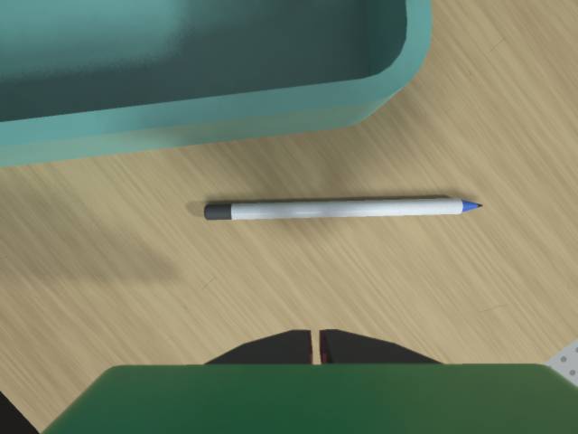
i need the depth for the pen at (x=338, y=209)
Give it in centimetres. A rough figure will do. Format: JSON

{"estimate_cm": 18}

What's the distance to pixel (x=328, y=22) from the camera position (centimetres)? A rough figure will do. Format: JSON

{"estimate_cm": 18}

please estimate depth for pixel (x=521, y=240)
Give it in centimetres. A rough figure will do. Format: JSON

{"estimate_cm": 19}

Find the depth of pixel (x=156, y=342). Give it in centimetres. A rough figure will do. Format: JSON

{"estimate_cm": 20}

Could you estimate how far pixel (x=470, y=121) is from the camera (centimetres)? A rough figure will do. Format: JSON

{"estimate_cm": 18}

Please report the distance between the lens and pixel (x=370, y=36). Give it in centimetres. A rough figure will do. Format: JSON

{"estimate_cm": 17}

